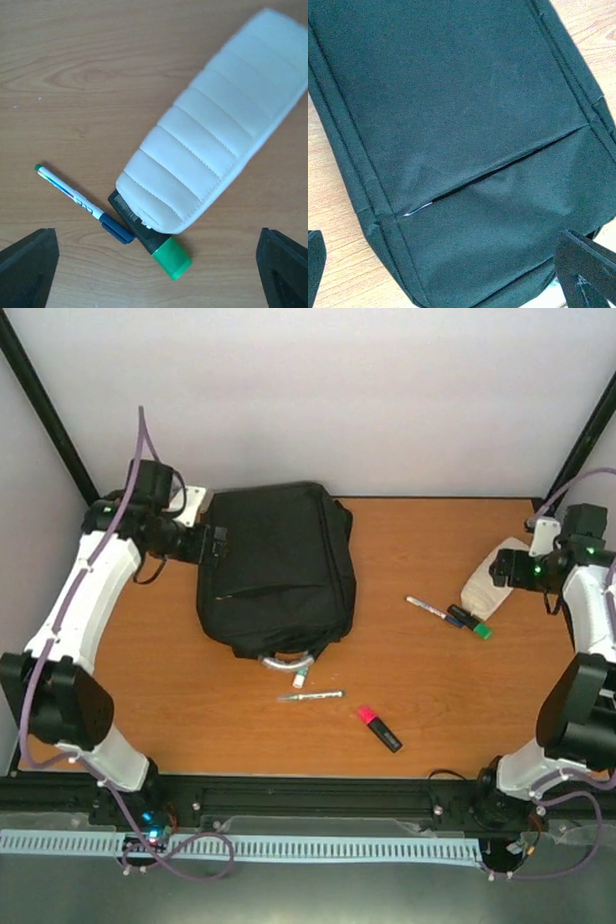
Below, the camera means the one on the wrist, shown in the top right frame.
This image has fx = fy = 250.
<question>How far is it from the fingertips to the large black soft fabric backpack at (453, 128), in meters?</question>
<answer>0.179 meters</answer>
